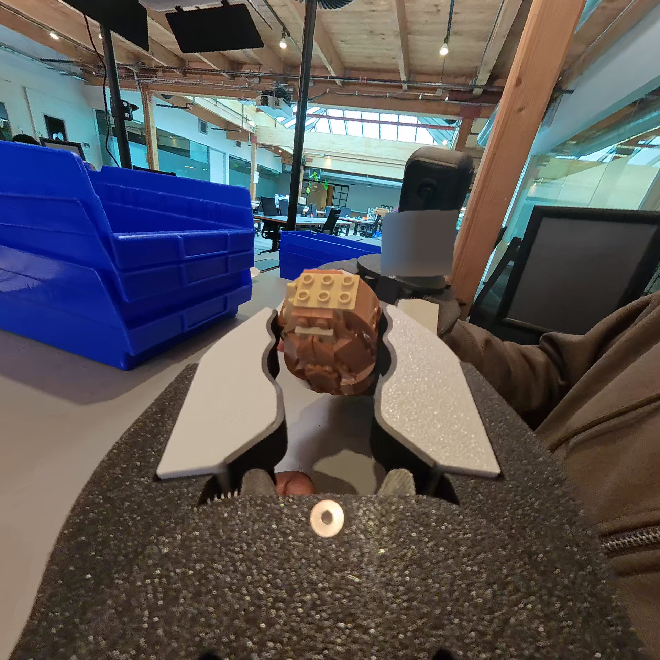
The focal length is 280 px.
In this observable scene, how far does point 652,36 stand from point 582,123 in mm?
875

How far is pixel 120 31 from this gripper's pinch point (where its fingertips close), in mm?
878

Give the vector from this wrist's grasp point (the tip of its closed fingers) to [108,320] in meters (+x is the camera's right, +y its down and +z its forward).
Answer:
(-0.189, 0.002, 0.094)

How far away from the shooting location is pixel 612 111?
9.663 feet

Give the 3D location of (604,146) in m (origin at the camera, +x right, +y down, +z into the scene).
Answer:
(3.609, -2.416, 3.641)

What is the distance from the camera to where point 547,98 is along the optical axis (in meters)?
1.24

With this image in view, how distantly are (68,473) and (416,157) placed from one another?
299 mm

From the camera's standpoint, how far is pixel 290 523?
0.161 ft

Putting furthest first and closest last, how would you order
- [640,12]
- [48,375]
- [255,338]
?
[640,12] > [48,375] > [255,338]

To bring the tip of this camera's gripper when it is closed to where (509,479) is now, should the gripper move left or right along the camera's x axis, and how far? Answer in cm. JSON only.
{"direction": "right", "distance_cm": 4.0}

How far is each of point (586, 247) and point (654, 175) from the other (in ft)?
8.68

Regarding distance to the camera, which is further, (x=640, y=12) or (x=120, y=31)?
(x=640, y=12)

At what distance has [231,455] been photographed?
0.06 meters

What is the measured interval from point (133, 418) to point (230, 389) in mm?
190

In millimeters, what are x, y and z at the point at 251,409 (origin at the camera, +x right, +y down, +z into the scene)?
(-21, 22, 75)

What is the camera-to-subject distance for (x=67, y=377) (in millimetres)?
247

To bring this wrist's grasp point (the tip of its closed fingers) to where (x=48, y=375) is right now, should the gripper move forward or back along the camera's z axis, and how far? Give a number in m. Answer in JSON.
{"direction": "forward", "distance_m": 0.102}

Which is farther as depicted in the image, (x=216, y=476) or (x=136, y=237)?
(x=136, y=237)

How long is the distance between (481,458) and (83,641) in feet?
0.24

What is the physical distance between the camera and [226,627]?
0.126 feet

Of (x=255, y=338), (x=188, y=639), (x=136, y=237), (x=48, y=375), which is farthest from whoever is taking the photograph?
(x=48, y=375)

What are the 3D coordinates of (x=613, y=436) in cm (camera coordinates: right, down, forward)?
(18.2, 6.8, 17.8)

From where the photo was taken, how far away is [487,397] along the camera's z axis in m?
0.08

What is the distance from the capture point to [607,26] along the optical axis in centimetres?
323.6

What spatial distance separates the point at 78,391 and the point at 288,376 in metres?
0.18

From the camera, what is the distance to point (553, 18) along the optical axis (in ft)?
3.76

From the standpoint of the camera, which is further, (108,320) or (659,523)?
(108,320)
